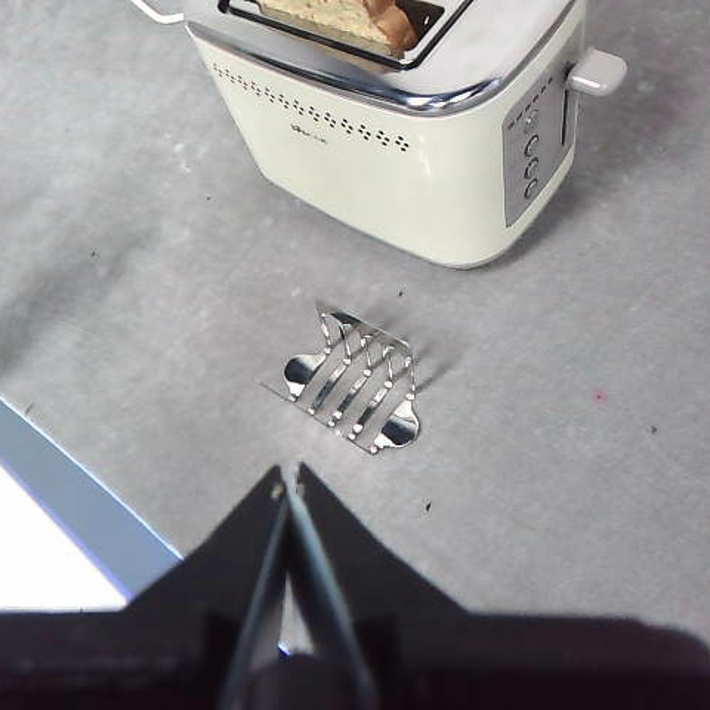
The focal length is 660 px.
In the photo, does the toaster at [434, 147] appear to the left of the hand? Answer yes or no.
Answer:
no
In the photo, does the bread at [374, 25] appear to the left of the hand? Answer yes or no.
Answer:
no
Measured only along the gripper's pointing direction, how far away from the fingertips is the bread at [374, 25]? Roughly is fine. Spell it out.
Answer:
twelve inches
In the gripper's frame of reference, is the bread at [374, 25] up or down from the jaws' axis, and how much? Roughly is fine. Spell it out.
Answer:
four inches up
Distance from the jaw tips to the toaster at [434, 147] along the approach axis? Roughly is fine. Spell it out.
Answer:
eleven inches
